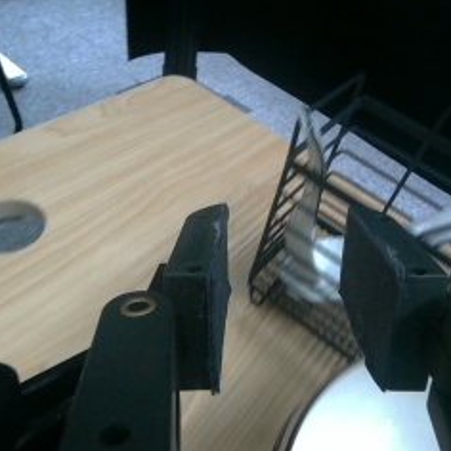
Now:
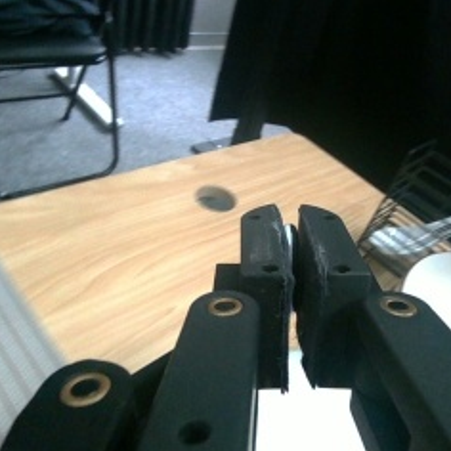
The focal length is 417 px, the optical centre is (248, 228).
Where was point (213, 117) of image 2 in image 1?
[132, 54]
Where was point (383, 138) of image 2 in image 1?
[338, 53]
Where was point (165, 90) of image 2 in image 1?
[81, 26]
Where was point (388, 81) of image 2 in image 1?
out of view
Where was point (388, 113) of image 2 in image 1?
[341, 20]
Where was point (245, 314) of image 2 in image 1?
on the gripper
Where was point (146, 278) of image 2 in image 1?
out of view
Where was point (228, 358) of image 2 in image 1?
on the gripper
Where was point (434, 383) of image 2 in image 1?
on the gripper
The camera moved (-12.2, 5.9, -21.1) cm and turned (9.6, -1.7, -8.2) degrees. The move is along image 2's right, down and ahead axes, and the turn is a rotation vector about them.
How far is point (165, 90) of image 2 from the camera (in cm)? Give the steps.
Same point in image 1: (81, 26)
Lens distortion: small
Corrected for the turn = (81, 26) rotated by (-9.6, 1.7, 8.2) degrees = (129, 89)
Shift in x = 129 − 165 = -36 px
Pixels from centre = 129 − 248 = -119 px
Depth = (focal length × move right − pixels from centre × move ahead) / shift = (417 × (-12.2) − (-119) × (-21.1)) / (-36) = (-5087.4 − 2510.9) / (-36) = -7598.3 / (-36) = 211.1 cm
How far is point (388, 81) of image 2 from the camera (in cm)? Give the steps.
Same point in image 1: out of view, so can't triangulate
Estimated depth ≈ 137.4 cm
